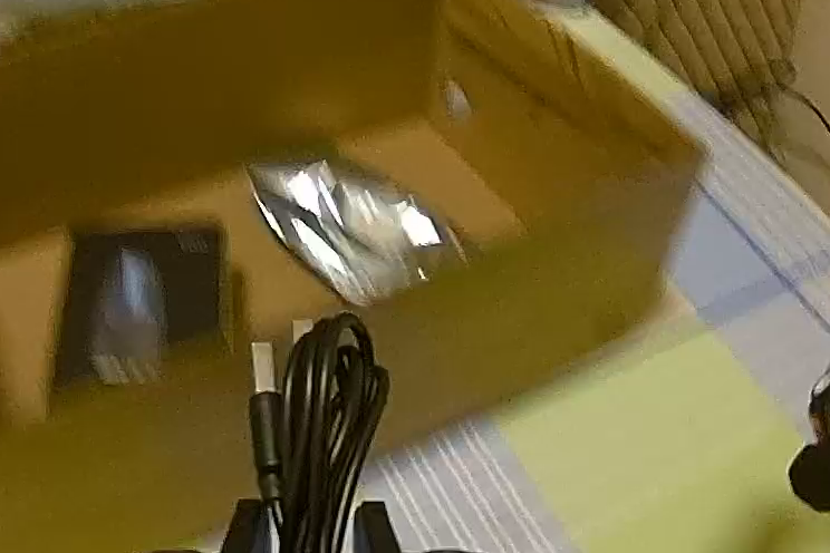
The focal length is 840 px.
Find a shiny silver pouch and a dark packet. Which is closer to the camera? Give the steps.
Shiny silver pouch: pixel (354, 228), depth ≈ 42.0 cm
Dark packet: pixel (138, 308), depth ≈ 37.1 cm
Comparison: 37.1 < 42.0
Closer to the camera: dark packet
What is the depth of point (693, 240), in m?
0.470
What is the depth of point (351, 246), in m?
0.420
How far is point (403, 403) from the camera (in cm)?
33.2
